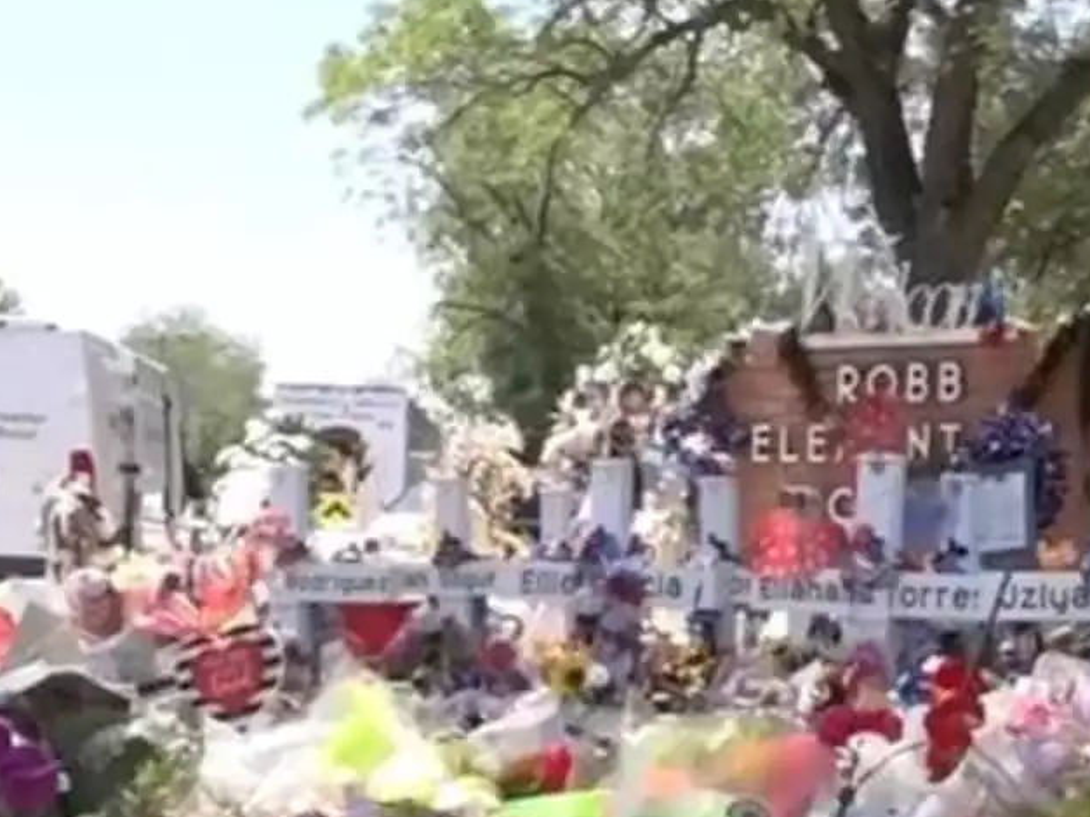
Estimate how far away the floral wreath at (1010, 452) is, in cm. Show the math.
Endpoints: (967, 439), (1060, 510)
Physical span: about 29.4 cm
Span in pixels = sqrt((1060 - 967)^2 + (510 - 439)^2) = 117 px
Focal length: about 2860 px
Distance from the camera = focal length * physical span / span in pixels = 2860 * 29.4 / 117 = 718.7 cm
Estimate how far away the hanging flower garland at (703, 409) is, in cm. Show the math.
Endpoints: (726, 339), (726, 472)
Physical span: about 36.9 cm
Span in pixels = 472 - 339 = 133 px
Distance from the camera = focal length * physical span / span in pixels = 2860 * 36.9 / 133 = 793.5 cm
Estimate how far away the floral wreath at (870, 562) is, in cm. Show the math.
Endpoints: (866, 523), (866, 592)
Physical span: about 16.9 cm
Span in pixels = 592 - 523 = 69 px
Distance from the camera = focal length * physical span / span in pixels = 2860 * 16.9 / 69 = 700.5 cm
